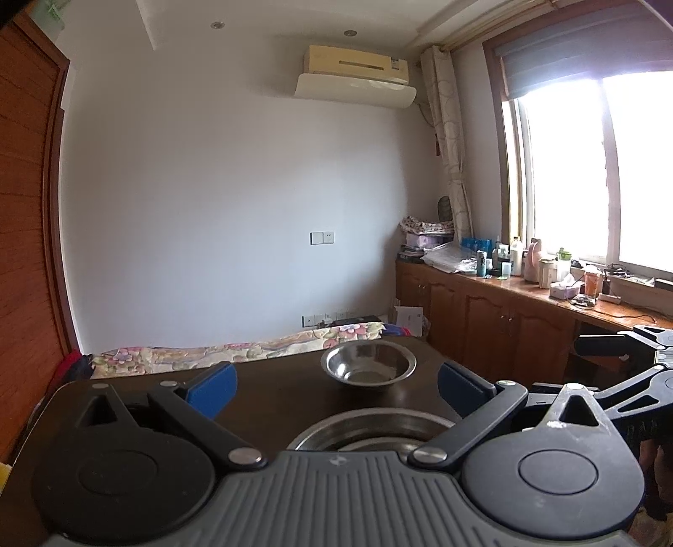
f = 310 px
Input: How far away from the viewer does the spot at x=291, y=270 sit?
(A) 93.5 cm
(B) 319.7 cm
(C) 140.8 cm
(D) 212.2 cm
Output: (D) 212.2 cm
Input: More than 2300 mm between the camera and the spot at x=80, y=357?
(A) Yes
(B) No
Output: (B) No
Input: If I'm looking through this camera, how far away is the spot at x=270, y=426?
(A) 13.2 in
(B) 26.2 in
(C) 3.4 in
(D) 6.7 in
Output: (A) 13.2 in
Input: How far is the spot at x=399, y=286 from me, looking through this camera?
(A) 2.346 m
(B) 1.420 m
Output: (A) 2.346 m
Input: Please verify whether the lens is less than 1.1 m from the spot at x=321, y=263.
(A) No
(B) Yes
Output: (A) No
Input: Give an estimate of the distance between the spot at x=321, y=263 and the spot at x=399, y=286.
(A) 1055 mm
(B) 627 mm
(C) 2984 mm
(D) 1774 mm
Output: (B) 627 mm
